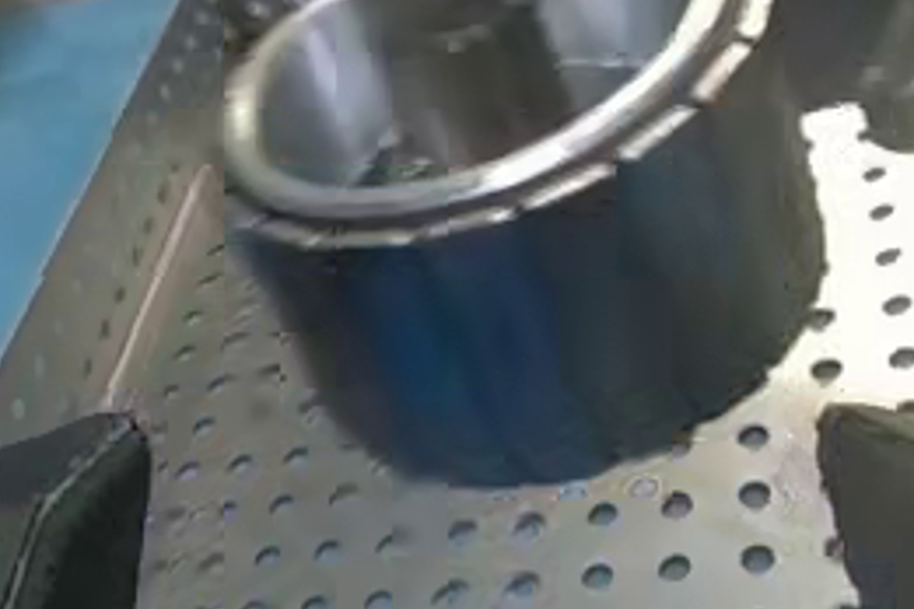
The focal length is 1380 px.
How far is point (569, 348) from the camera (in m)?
0.087
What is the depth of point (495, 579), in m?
0.265
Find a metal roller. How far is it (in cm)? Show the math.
Pixel: (527, 208)
Endpoints: (242, 250), (799, 143)
Size in the image = sqrt((799 - 242)**2 + (250 - 143)**2) = 567 px
Physical size ~ 3.7 cm
Depth = focal length * physical size / size in the image = 1380 * 3.7 / 567 = 9.0 cm
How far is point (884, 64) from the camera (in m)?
0.093
